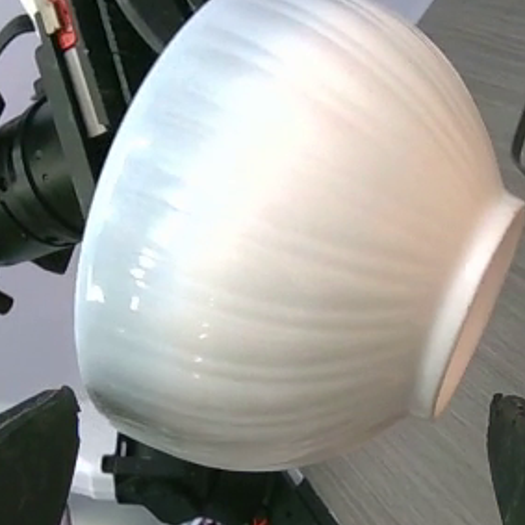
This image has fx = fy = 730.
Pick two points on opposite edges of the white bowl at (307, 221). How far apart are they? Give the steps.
True size: about 10.0 cm
Edge pixels: (207, 464), (388, 11)
Size in the image = sqrt((388 - 207)^2 + (464 - 11)^2) = 488 px
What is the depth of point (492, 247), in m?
0.14
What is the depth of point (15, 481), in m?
0.12
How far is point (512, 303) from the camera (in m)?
0.51
